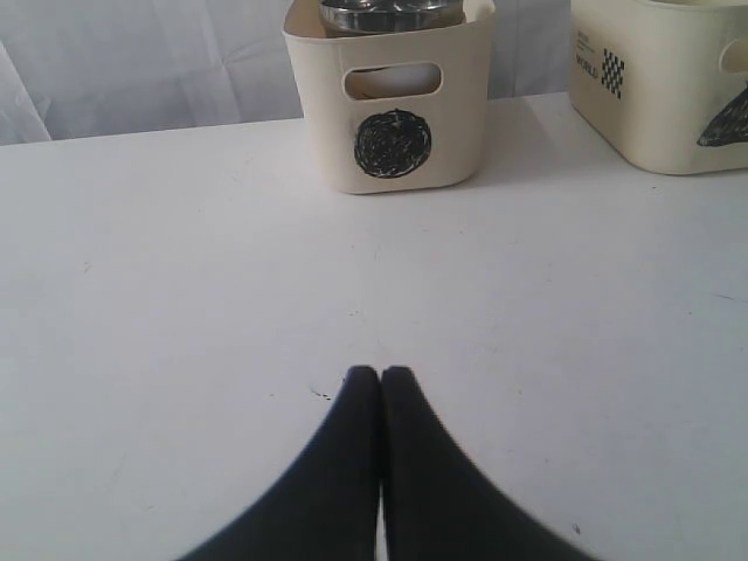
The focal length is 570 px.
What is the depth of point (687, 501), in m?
0.26
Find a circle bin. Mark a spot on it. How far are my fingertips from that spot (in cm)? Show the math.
Where the fingertips would meet: pixel (380, 407), depth: about 12.0 cm
Circle bin: pixel (380, 139), depth: about 48.8 cm
Forward = object depth - fingertip depth = 48.8 - 12.0 = 36.8 cm
Right of the fingertips: about 0.5 cm
Down from the fingertips: about -12.9 cm
Straight-line distance = sqrt(forward^2 + right^2 + down^2) = sqrt(36.8^2 + 0.5^2 + (-12.9)^2) = 39.0 cm
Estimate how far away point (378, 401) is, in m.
0.10
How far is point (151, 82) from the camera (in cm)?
75.7
